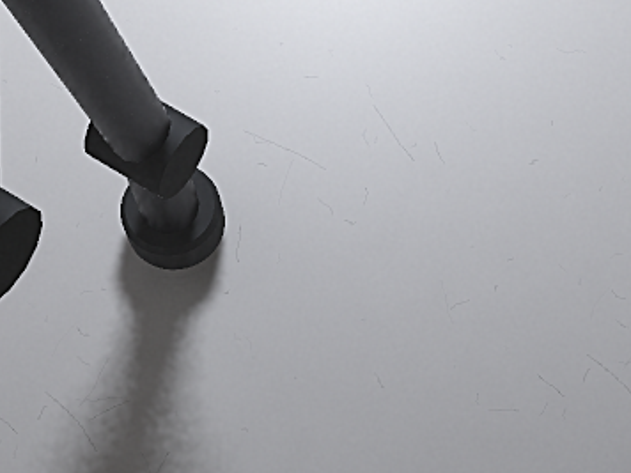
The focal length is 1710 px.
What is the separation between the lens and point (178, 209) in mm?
1110

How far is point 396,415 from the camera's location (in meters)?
1.121

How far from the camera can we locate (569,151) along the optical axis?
3.883ft

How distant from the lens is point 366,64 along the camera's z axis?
1217 millimetres
